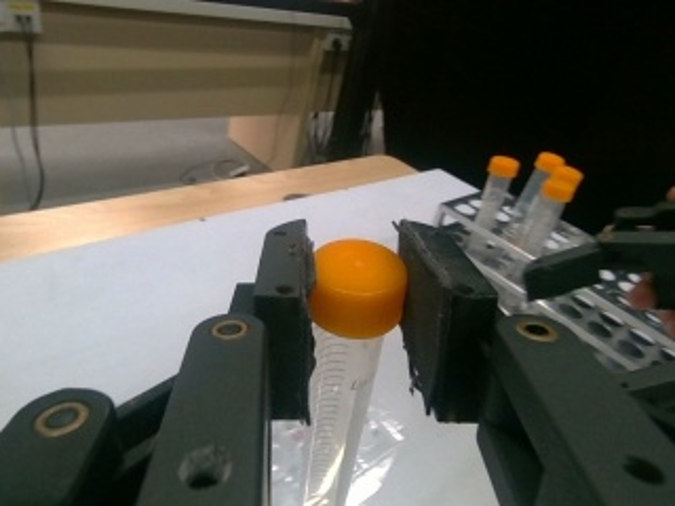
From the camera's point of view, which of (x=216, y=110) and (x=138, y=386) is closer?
(x=138, y=386)

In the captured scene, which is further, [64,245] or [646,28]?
[646,28]

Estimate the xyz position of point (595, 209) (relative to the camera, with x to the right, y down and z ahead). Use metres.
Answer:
(0.598, -0.101, 1.105)

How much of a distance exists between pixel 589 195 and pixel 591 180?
0.113ft

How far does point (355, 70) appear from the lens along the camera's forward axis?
4.939 ft

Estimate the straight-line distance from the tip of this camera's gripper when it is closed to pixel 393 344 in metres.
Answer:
0.257

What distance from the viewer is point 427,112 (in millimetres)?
1440

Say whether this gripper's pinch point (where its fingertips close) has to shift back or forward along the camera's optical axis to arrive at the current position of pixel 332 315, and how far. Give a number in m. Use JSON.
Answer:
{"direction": "back", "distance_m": 0.019}

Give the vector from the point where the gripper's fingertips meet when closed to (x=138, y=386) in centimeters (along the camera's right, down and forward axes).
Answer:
(-12.4, 7.6, 15.8)

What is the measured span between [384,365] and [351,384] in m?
0.242

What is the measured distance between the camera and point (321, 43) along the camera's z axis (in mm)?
1733

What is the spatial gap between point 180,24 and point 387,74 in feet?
2.246

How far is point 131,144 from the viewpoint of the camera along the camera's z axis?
2083 millimetres

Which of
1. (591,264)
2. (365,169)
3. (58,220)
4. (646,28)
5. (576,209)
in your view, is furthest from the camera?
(576,209)

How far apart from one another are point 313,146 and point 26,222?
5.271ft

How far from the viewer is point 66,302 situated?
31.3 centimetres

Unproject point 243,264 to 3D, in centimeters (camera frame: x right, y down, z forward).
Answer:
(-8.3, 1.0, 39.9)

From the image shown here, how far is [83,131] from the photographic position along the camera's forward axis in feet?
6.815

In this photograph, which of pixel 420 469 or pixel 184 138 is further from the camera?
pixel 184 138

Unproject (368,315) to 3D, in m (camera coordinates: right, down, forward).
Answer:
(0.006, 0.013, 0.093)

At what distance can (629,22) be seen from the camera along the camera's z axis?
970 mm

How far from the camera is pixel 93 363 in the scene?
10.91 inches

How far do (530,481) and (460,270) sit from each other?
35 mm

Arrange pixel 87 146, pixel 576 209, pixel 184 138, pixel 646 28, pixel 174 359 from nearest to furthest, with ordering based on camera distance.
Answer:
pixel 174 359
pixel 646 28
pixel 576 209
pixel 87 146
pixel 184 138

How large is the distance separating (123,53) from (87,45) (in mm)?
102

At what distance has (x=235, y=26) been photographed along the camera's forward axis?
149.9 cm

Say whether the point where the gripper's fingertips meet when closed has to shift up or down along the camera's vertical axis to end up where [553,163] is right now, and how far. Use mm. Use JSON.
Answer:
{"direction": "up", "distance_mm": 85}
